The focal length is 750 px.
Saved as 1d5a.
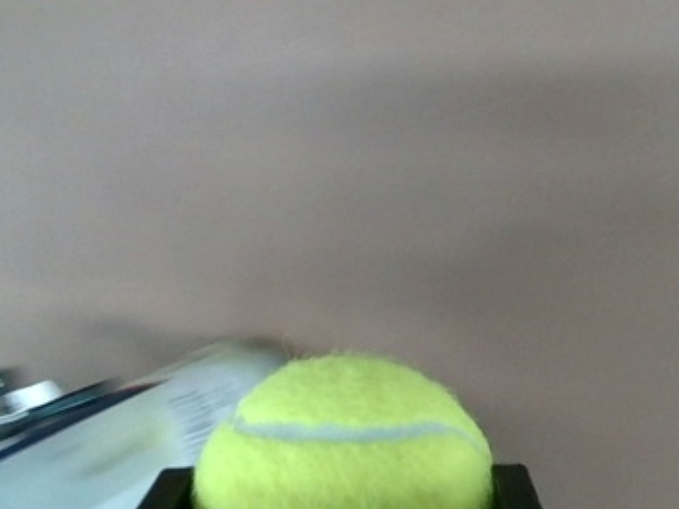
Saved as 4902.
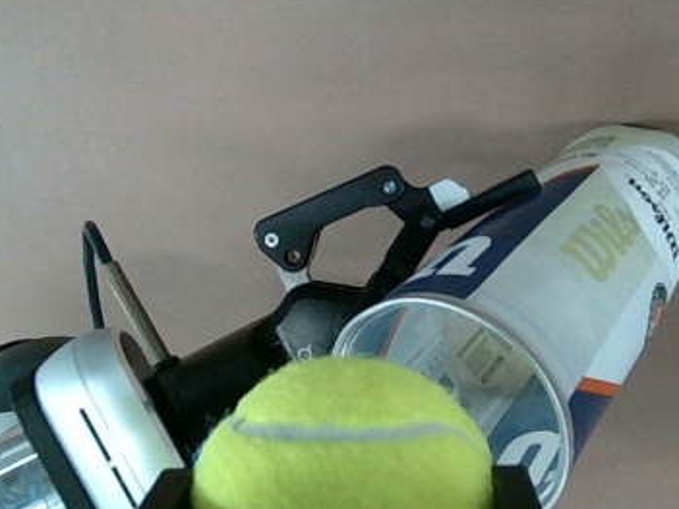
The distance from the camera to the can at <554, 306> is 20.8 centimetres.
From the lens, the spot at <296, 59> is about 45.1 centimetres away.
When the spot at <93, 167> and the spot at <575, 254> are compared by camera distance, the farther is the spot at <93, 167>.
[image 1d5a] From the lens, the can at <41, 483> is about 31.7 centimetres away.
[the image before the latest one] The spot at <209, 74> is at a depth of 44.4 centimetres.
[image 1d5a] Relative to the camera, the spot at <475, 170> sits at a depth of 37.2 centimetres.
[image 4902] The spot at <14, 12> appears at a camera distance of 58.9 centimetres.
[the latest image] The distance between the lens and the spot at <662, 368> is 39.6 centimetres.
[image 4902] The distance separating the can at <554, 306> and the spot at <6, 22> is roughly 54.4 centimetres.
